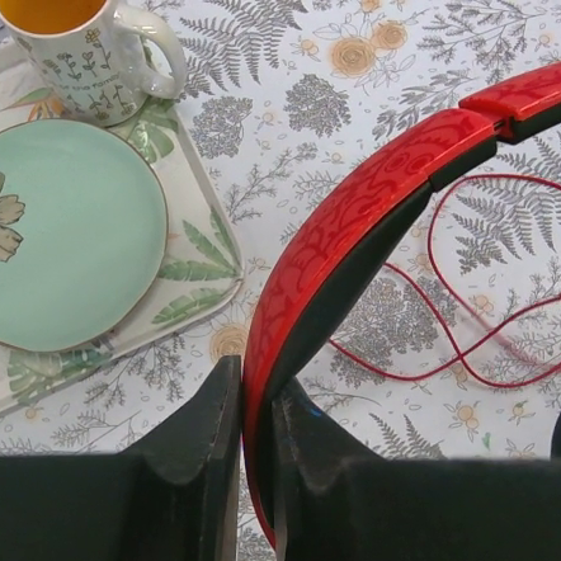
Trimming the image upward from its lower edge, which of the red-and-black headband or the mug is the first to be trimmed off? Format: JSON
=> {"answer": "the red-and-black headband"}
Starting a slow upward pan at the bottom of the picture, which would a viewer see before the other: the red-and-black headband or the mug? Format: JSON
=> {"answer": "the red-and-black headband"}
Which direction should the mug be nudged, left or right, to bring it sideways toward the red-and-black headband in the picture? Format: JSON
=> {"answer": "right"}
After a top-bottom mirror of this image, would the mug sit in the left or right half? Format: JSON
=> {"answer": "left"}
